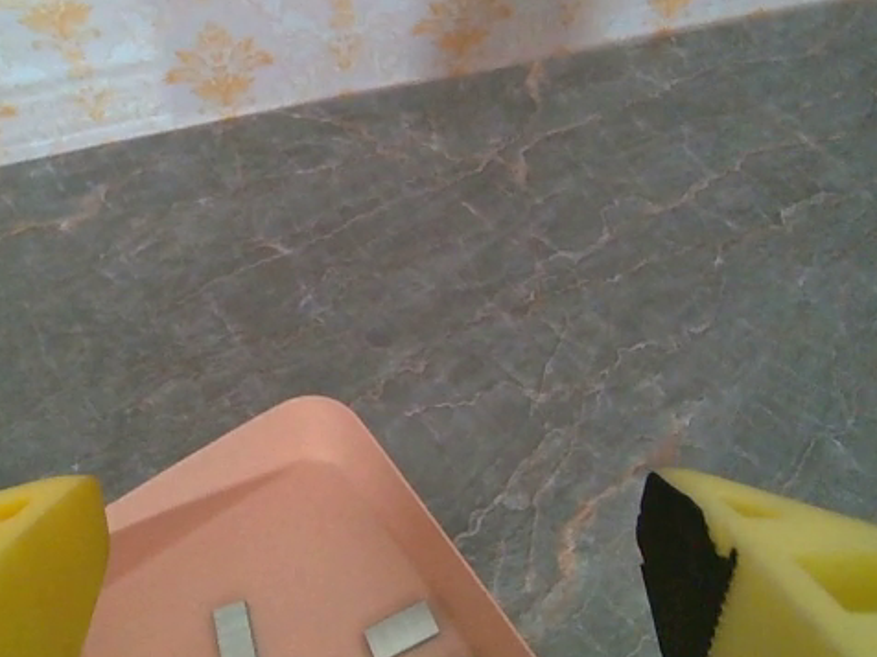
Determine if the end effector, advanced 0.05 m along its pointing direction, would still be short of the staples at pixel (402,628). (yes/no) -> yes
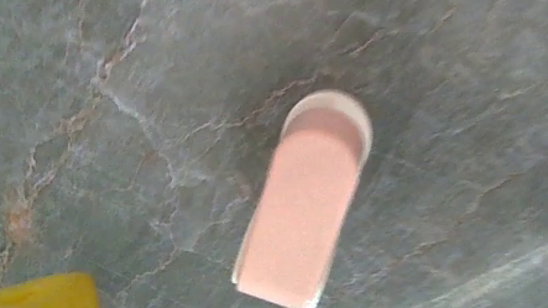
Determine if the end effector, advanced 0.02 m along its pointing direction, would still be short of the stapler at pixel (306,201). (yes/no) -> yes
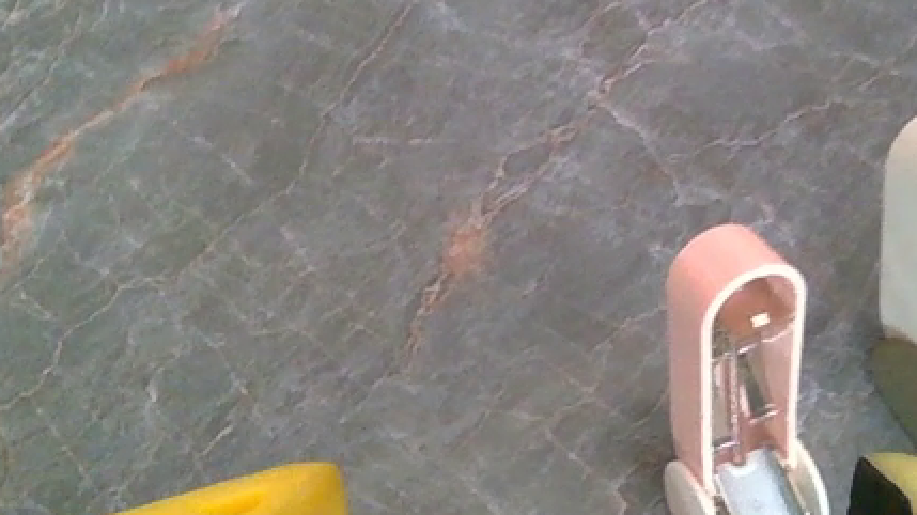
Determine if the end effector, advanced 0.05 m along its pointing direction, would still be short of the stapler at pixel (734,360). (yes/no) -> yes
